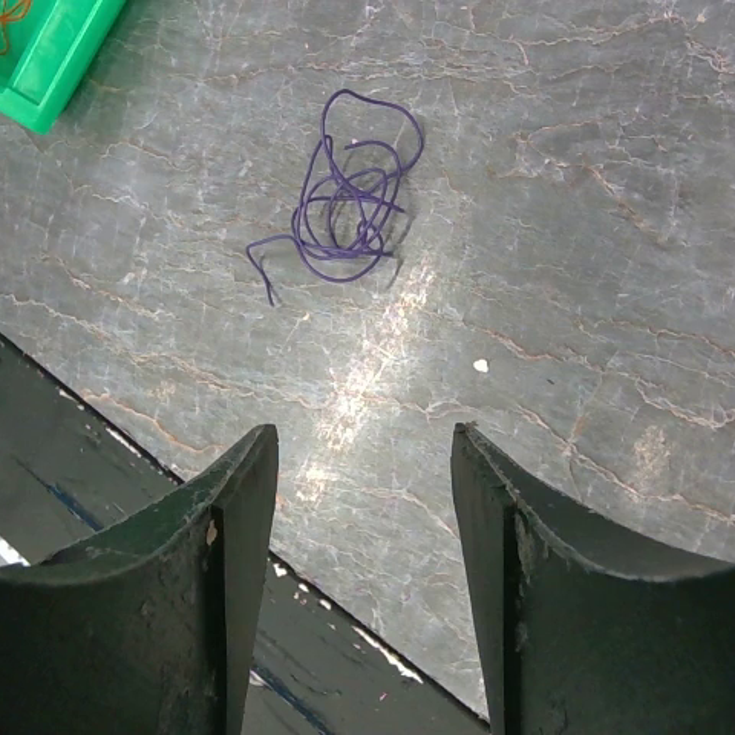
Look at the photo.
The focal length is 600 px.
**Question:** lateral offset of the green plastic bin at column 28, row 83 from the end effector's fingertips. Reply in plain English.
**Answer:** 194 mm to the left to line up with the green plastic bin.

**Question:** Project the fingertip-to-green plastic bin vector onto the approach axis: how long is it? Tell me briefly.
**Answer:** Looks like 270 mm.

